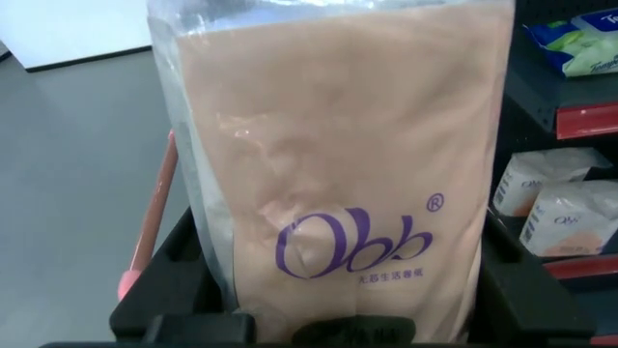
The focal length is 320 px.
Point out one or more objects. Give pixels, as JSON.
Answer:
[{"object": "tan tissue pack", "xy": [337, 174]}]

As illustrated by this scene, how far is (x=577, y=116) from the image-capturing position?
410 millimetres
